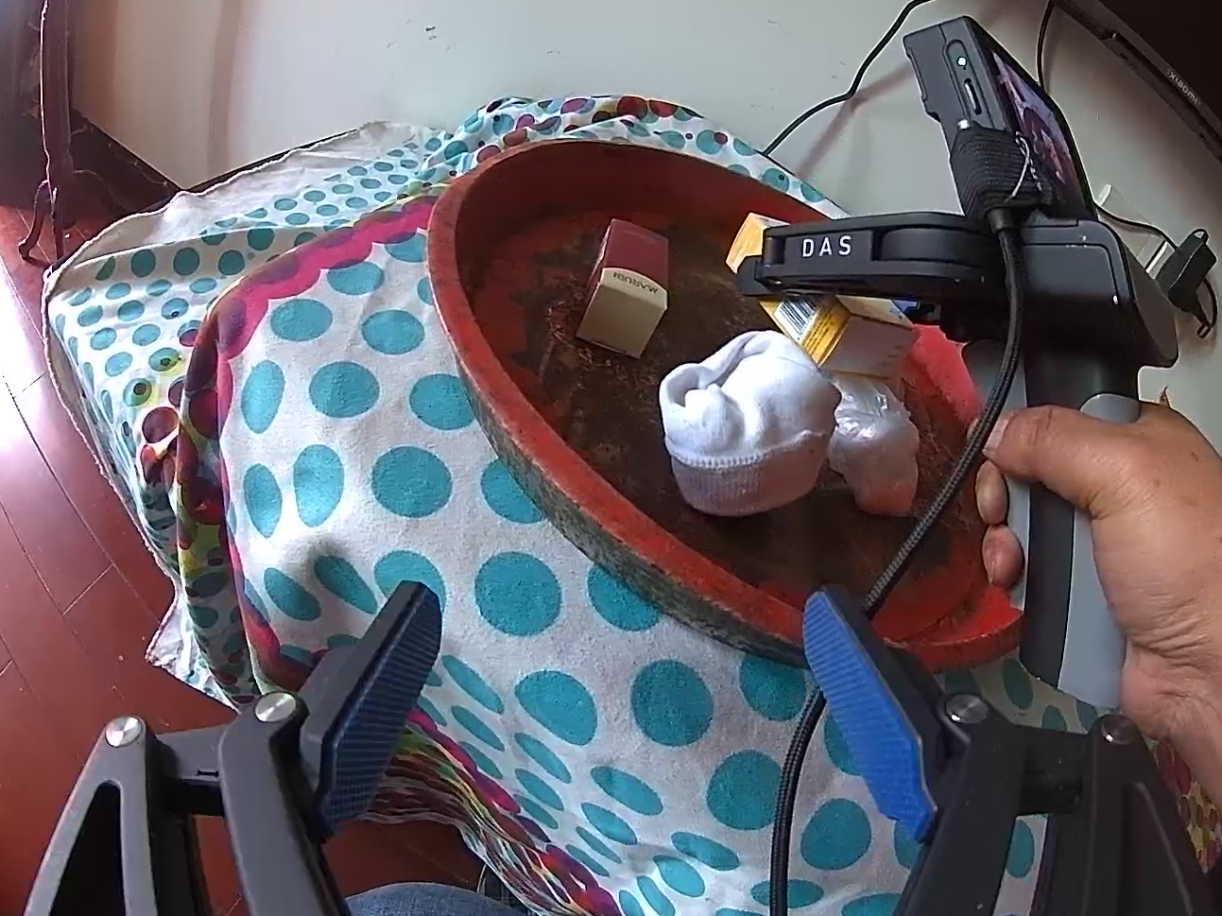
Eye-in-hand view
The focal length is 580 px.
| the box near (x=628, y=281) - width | 1.2 inches |
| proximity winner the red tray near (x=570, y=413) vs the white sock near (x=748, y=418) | the white sock |
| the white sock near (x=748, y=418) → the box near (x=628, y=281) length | 3.1 inches |
